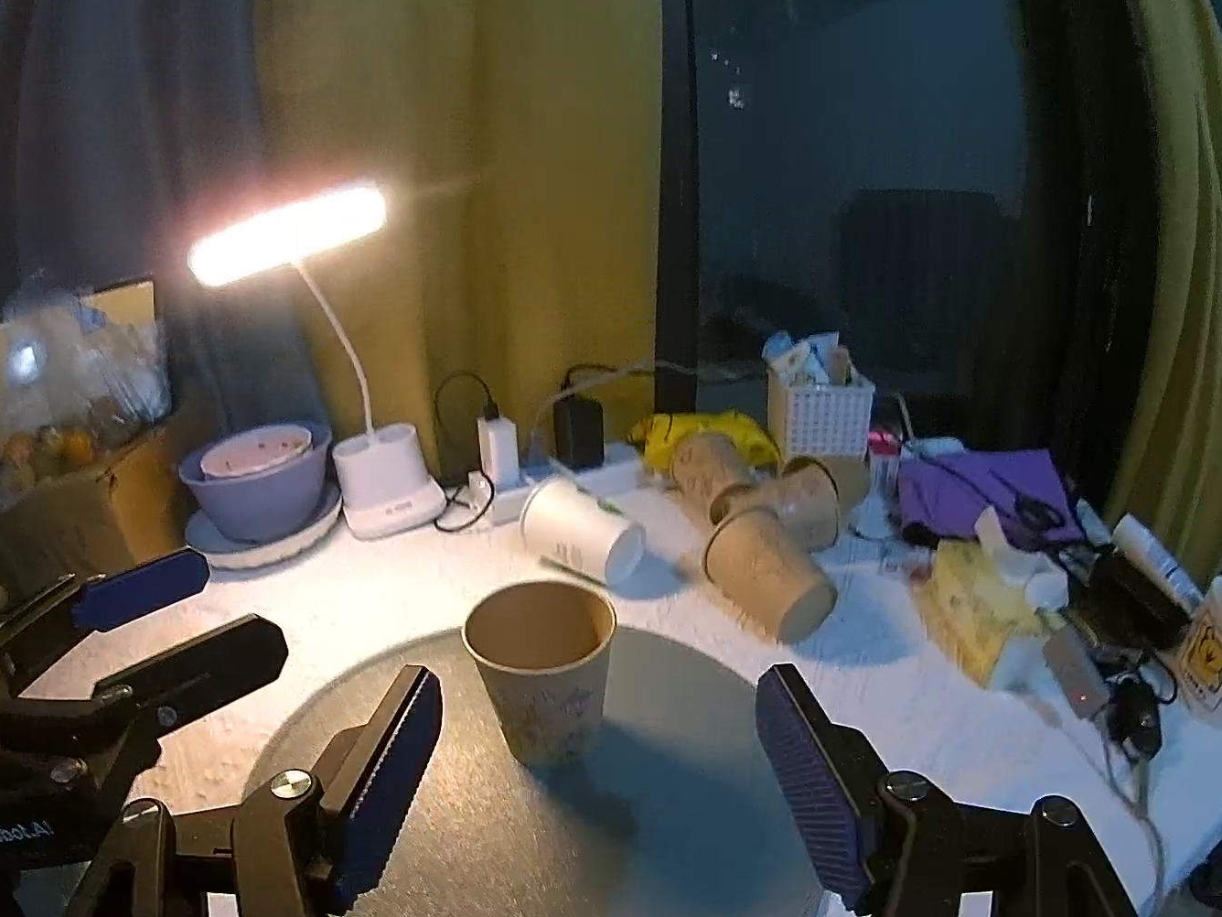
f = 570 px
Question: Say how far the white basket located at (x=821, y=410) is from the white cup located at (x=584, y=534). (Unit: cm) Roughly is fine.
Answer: I'd say 28 centimetres.

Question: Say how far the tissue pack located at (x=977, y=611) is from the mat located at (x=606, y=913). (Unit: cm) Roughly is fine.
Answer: I'd say 30 centimetres.

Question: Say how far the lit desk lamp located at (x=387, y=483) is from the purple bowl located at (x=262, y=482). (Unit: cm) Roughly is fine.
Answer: I'd say 14 centimetres.

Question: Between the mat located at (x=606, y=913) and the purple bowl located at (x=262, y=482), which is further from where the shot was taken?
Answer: It would be the purple bowl.

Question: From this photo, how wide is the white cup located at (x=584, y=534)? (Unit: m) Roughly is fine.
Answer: Just about 0.06 metres.

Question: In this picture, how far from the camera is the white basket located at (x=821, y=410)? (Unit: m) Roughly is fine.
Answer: Around 0.52 metres.

